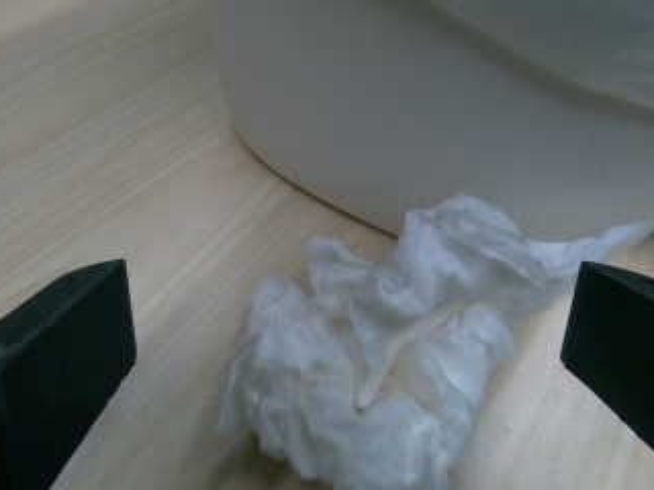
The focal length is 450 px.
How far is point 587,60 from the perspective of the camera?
92 mm

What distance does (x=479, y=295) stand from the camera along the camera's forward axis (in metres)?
0.11

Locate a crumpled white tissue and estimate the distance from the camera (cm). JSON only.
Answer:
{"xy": [387, 368], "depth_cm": 10.5}

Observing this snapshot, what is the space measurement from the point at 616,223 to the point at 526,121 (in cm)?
4.7

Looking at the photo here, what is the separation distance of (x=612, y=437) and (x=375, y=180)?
0.344 feet

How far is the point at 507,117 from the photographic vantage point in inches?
4.53

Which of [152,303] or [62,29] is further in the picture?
[62,29]

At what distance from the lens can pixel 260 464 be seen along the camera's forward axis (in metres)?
0.12

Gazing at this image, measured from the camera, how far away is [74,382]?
0.07m

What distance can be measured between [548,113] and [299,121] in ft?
0.26

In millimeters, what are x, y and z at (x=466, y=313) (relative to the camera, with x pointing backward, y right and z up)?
(-114, 35, -17)

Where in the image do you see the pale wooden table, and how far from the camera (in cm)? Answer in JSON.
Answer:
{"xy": [50, 131], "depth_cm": 19.1}

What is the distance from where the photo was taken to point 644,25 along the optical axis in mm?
82

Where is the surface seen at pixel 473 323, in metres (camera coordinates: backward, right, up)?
(-0.114, 0.037, -0.020)

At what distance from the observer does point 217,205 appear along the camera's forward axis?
17.2 cm

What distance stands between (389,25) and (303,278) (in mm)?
84

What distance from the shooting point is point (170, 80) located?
0.709ft

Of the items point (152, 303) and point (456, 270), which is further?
point (152, 303)

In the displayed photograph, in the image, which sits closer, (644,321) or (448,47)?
(644,321)

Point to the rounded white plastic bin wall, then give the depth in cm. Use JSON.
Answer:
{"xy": [446, 113], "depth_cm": 12.2}
